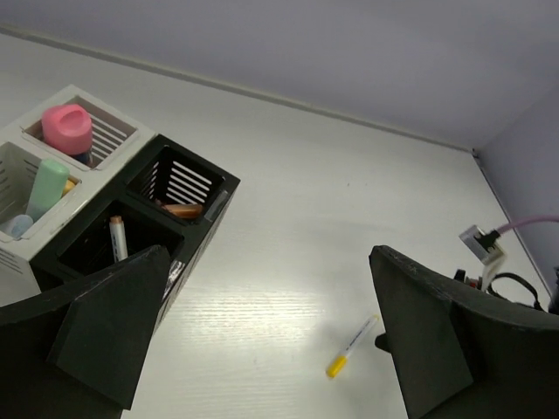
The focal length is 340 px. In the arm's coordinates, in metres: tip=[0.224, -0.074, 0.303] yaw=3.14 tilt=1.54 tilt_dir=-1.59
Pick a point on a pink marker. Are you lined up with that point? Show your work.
Pink marker: pixel (66, 122)
Where the gripper would land, going straight down: (177, 381)
Offset right in the image ≈ -0.155 m
Offset up in the image ≈ 0.184 m
Image right, in the arm's axes = (cos(yaw), sin(yaw)) = (cos(3.14), sin(3.14)) = (-1.000, 0.002)
Image up, in the arm's axes = (-sin(yaw), cos(yaw)) = (-0.002, -1.000)
Move = offset right * image right + offset up * image up = -0.155 * (-1.000, 0.002) + 0.184 * (-0.002, -1.000) = (0.155, -0.184) m
Goal = tip + move = (0.224, -0.074) + (0.155, -0.184) = (0.379, -0.258) m
Length of the move = sqrt(0.155^2 + (-0.184)^2) = 0.241 m
Lined up (within 0.02 m)? 0.241 >= 0.02, so no
